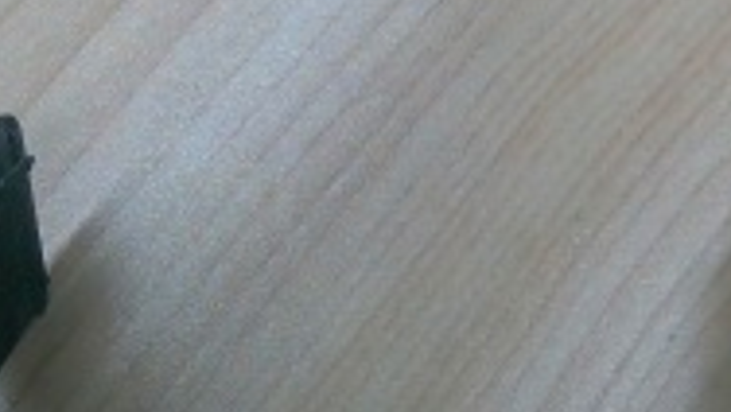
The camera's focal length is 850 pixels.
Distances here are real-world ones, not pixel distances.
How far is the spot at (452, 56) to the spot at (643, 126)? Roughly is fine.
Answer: 1 inch
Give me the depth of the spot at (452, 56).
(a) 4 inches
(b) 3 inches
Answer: a
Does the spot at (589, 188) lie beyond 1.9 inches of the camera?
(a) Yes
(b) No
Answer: a
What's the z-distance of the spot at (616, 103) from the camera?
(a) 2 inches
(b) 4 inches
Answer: b
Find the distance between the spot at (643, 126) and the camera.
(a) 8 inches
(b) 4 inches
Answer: b
